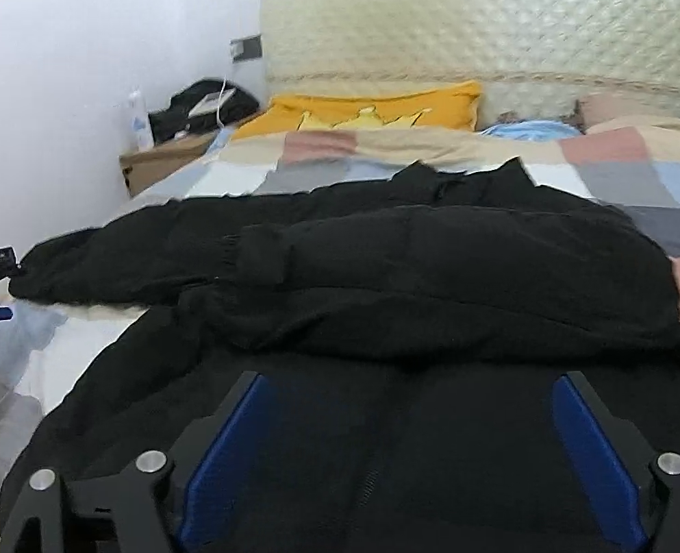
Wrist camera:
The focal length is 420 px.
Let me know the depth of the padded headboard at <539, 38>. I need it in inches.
Around 35.3 in.

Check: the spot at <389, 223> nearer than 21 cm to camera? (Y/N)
N.

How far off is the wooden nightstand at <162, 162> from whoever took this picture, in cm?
Around 123.7 cm.

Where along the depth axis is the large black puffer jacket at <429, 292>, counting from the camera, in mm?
Around 324 mm.

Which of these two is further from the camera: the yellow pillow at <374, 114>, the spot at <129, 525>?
The yellow pillow at <374, 114>.

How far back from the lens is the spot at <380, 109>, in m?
Around 0.997 m.

